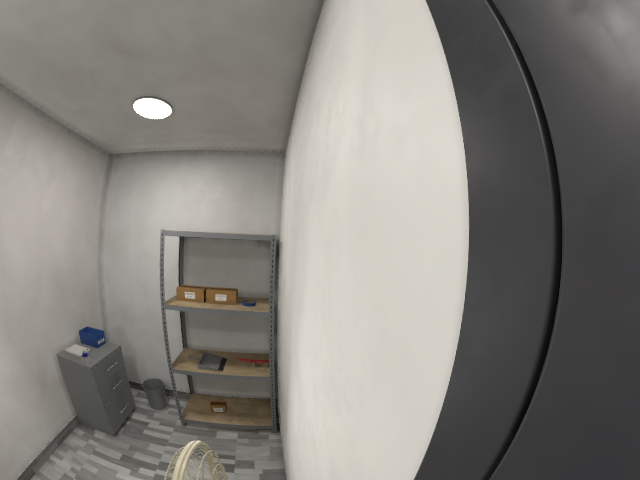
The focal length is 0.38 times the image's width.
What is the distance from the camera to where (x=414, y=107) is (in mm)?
140

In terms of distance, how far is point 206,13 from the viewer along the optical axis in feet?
1.84

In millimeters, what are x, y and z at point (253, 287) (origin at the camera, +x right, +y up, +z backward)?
(-610, -436, -2133)

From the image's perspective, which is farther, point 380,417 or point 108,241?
point 108,241

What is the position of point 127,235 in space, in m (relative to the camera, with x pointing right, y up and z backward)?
(-1.908, 0.045, -1.867)

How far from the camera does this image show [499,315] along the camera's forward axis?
0.07 metres

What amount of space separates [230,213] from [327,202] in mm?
1910

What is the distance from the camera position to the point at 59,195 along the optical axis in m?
1.12

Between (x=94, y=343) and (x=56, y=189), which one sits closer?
(x=56, y=189)

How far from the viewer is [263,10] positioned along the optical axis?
596mm

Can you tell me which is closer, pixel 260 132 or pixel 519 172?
pixel 519 172

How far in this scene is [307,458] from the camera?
0.45 m

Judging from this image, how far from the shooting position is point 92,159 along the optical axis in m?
1.50

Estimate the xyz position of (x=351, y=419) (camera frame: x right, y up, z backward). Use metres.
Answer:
(0.035, -0.199, -0.215)

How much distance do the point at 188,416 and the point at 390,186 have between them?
2509 mm

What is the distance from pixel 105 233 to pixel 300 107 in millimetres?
2331

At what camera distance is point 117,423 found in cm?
111.6

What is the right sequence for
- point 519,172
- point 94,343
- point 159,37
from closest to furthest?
point 519,172 < point 159,37 < point 94,343

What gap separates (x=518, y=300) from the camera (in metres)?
0.06

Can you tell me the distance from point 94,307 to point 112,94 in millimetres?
2012

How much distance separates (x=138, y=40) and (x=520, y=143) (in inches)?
52.31

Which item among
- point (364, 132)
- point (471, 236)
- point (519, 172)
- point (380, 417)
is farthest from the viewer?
point (364, 132)

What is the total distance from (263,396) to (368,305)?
100.97 inches
